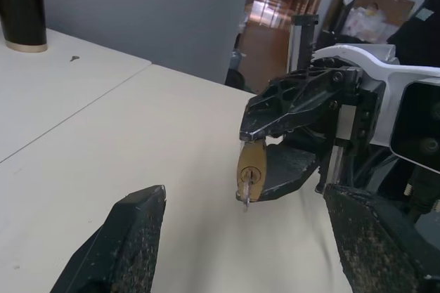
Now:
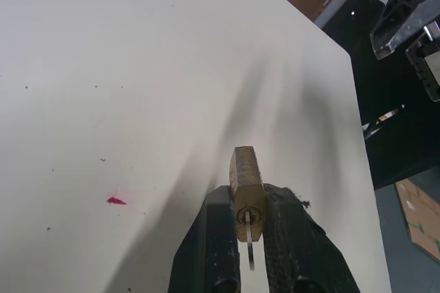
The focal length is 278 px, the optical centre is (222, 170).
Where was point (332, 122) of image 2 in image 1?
[313, 195]
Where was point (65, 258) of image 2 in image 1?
out of view
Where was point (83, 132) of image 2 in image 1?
hidden
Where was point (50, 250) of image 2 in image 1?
out of view
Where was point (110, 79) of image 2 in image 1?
hidden
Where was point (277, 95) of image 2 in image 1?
hidden
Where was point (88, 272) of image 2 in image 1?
out of view
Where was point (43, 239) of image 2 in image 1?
out of view
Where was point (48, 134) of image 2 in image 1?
out of view
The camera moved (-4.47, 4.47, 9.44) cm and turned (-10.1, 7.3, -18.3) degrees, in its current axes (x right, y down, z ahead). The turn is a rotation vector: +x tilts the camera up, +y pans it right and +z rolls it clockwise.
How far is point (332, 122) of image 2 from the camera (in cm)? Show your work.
Same point in image 1: (313, 195)
Lens distortion: small
Corrected for the turn = (313, 195) rotated by (10.1, -7.3, 18.3) degrees = (271, 167)
Disparity in x = 271 - 332 = -61 px
Pixels from centre = 271 - 222 = 49 px
Depth = (focal length * move right - pixels from centre * move ahead) / disparity = (278 * (-4.47) - 49 * 9.44) / (-61) = (-1242.66 - 462.56) / (-61) = -1705.22 / (-61) = 28.0 cm
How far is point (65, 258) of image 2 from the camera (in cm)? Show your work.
Same point in image 1: out of view, so can't triangulate
Estimated depth: about 9.1 cm
